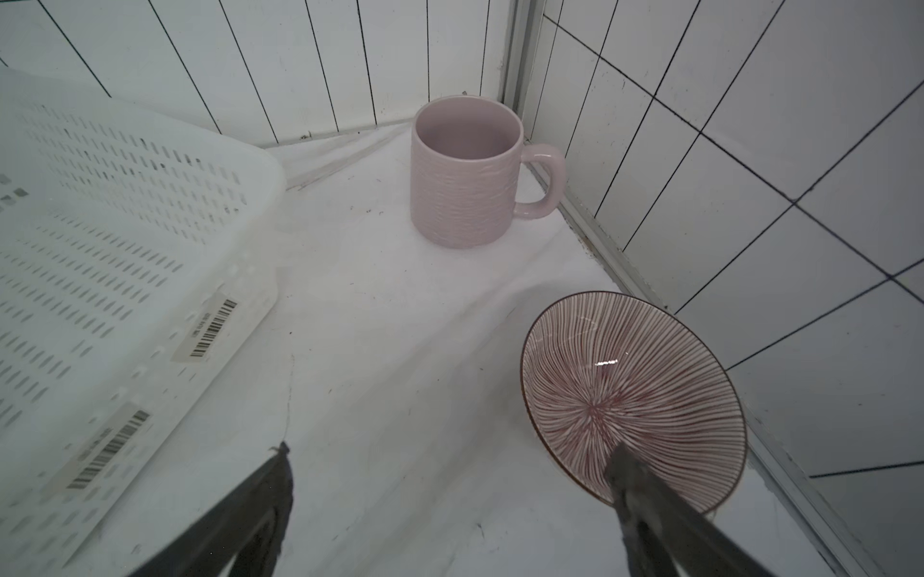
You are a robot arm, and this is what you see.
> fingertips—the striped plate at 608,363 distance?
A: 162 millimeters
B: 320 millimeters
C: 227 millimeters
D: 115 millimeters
A
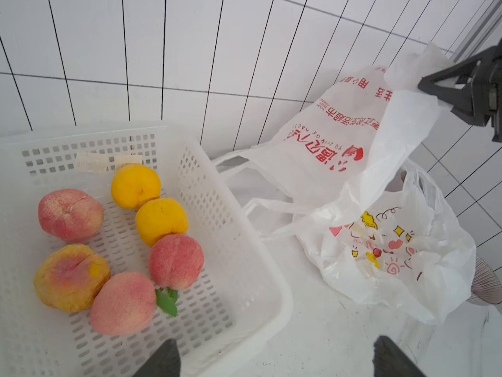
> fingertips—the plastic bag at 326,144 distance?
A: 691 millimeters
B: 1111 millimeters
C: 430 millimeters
C
